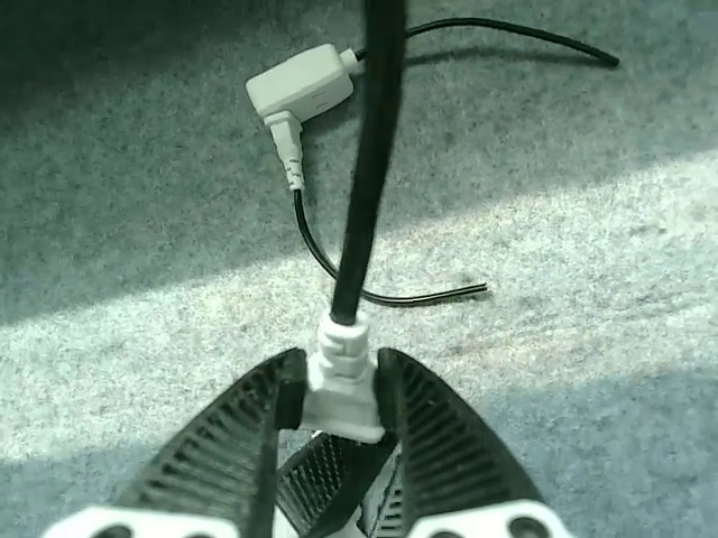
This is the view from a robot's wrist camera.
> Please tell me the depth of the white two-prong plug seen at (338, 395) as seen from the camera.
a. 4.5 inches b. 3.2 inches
a.
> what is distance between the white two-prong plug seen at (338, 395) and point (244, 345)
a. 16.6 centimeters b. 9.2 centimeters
a.
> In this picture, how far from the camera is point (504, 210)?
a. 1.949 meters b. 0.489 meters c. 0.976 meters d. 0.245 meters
d.
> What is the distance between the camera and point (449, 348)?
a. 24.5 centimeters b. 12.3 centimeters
a.
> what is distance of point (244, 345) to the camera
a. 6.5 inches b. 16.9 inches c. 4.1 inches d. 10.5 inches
d.
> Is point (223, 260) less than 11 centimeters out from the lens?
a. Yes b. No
b.
